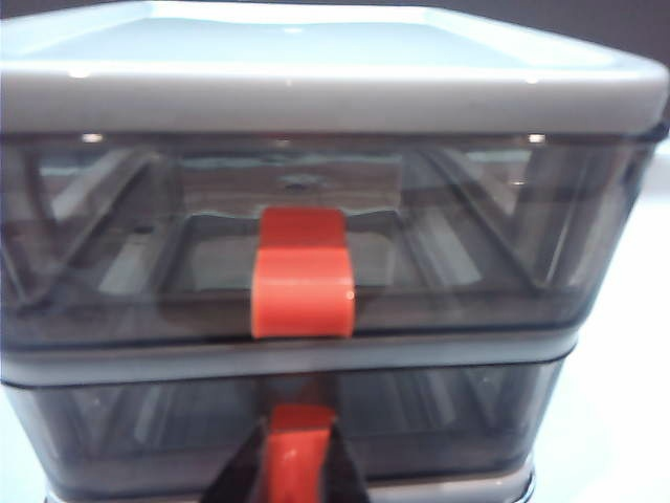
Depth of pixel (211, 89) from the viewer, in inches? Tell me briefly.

The distance between the lens and pixel (211, 89) is 3.1 inches.

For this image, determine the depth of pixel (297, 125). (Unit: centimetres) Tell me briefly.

Pixel (297, 125) sits 8.3 centimetres from the camera.

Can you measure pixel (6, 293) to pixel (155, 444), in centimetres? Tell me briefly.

Pixel (155, 444) lies at a distance from pixel (6, 293) of about 4.5 centimetres.

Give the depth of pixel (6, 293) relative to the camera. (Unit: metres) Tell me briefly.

The distance from the camera to pixel (6, 293) is 0.097 metres.

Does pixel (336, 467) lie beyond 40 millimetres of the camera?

Yes

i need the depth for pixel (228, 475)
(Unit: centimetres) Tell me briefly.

Relative to the camera, pixel (228, 475) sits at a depth of 8.0 centimetres.

